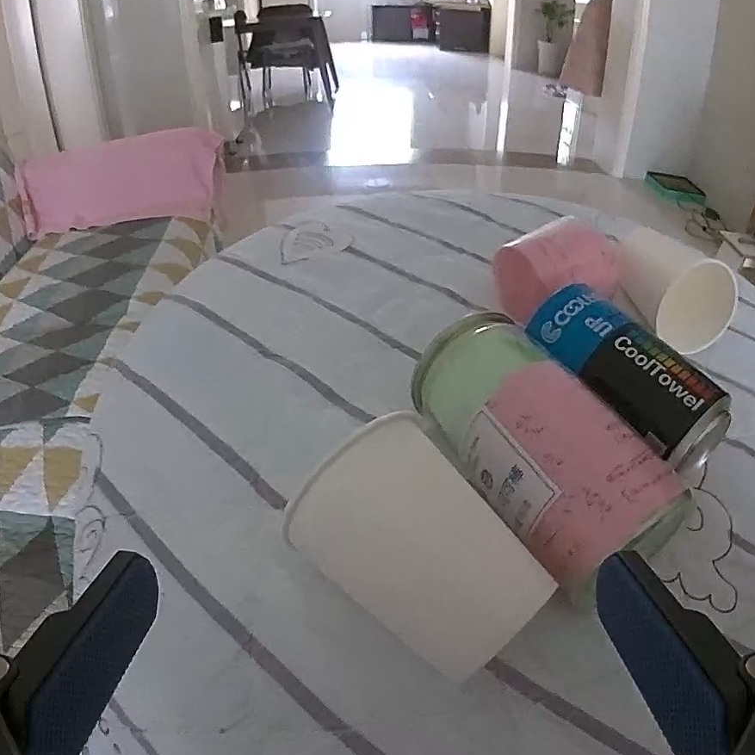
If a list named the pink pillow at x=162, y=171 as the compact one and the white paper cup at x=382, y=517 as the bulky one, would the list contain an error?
Yes.
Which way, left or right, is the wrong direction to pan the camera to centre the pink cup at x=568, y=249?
Left.
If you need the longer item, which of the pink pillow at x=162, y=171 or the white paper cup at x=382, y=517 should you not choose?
The white paper cup.
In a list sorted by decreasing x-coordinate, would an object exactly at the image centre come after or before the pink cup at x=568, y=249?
After.
